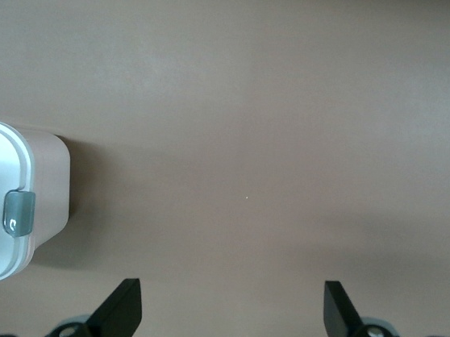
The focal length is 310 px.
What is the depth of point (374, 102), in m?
0.552
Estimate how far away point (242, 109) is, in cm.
55.8
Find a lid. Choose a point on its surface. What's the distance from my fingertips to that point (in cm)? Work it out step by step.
Where the fingertips would meet: pixel (236, 289), depth ≈ 16.4 cm
Lid: pixel (15, 161), depth ≈ 42.8 cm
Ahead = object depth − fingertip depth = 42.8 − 16.4 = 26.4 cm
Right of the fingertips ≈ -32.3 cm
Down from the fingertips ≈ -7.9 cm
Total distance = √(ahead² + right² + down²) = √(26.4² + (-32.3)² + (-7.9)²) = 42.5 cm
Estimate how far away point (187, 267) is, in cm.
60.7
